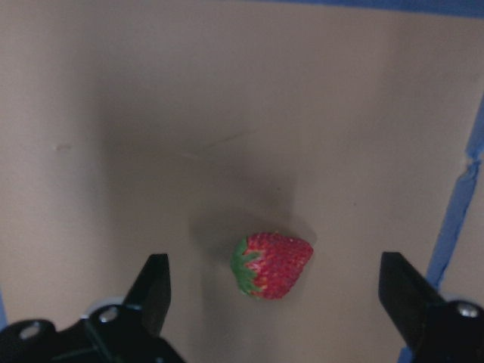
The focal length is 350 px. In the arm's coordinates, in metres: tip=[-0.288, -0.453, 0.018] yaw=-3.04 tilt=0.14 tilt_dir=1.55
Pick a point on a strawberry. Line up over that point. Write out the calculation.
Strawberry: pixel (268, 261)
Going straight down, the gripper lands at: (273, 265)
Error right in the picture ~ -0.002 m
Error up in the picture ~ 0.005 m
Picture right, in the arm's axes = (cos(yaw), sin(yaw)) = (cos(-3.04), sin(-3.04)) = (-0.995, -0.101)
Picture up, in the arm's axes = (-sin(yaw), cos(yaw)) = (0.101, -0.995)
Move = error right * picture right + error up * picture up = -0.002 * (-0.995, -0.101) + 0.005 * (0.101, -0.995) = (0.002, -0.005) m
New position = tip + move = (-0.288, -0.453) + (0.002, -0.005) = (-0.286, -0.458) m
Length of the move = sqrt(0.002**2 + (-0.005)**2) = 0.005 m
Lined up already (within 0.02 m)? 0.005 < 0.02, so yes
